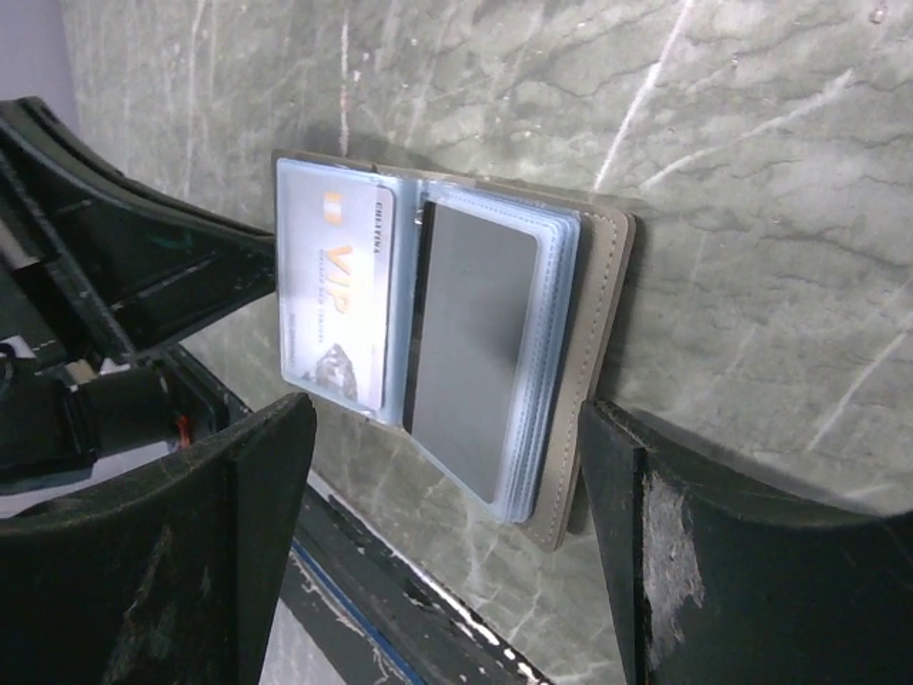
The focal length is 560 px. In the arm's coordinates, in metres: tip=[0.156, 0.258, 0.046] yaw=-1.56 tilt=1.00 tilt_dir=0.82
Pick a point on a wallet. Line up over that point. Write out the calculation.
Wallet: at (448, 300)
Going straight down, the gripper lands at: (507, 385)
Error right in the image ≈ -0.028 m
Error up in the image ≈ 0.020 m
Image right, in the arm's axes = (cos(yaw), sin(yaw)) = (cos(-1.56), sin(-1.56)) = (0.011, -1.000)
Image up, in the arm's axes = (-sin(yaw), cos(yaw)) = (1.000, 0.011)
Move = error right · image right + error up · image up = -0.028 · (0.011, -1.000) + 0.020 · (1.000, 0.011) = (0.020, 0.028) m
Target = tip + move = (0.156, 0.258) + (0.020, 0.028) = (0.176, 0.286) m
Length of the move = √(0.020² + 0.028²) = 0.034 m
Lined up already (within 0.02 m)? 0.034 ≥ 0.02, so no
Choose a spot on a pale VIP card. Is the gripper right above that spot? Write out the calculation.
Pale VIP card: at (337, 220)
Going straight down, the gripper lands at: (507, 385)
Error right in the image ≈ -0.081 m
Error up in the image ≈ 0.043 m
Image right, in the arm's axes = (cos(yaw), sin(yaw)) = (cos(-1.56), sin(-1.56)) = (0.011, -1.000)
Image up, in the arm's axes = (-sin(yaw), cos(yaw)) = (1.000, 0.011)
Move = error right · image right + error up · image up = -0.081 · (0.011, -1.000) + 0.043 · (1.000, 0.011) = (0.042, 0.081) m
Target = tip + move = (0.156, 0.258) + (0.042, 0.081) = (0.198, 0.339) m
Length of the move = √(0.042² + 0.081²) = 0.091 m
Lined up (within 0.02 m)? 0.091 ≥ 0.02, so no
